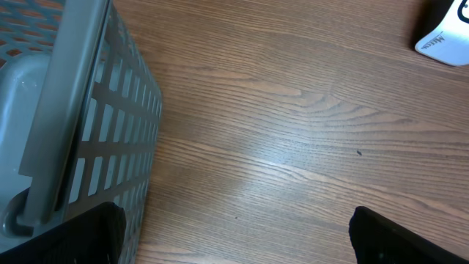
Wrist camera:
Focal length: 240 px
Question: Tell me how much farther the gripper must advance to line up with the grey basket at (x=80, y=94). Round it. Write numbers in words.
Answer: four centimetres

Question: teleop check: sideways distance from claw to the grey basket at (x=80, y=94)? Round it. Write numbers in words.
Answer: seven centimetres left

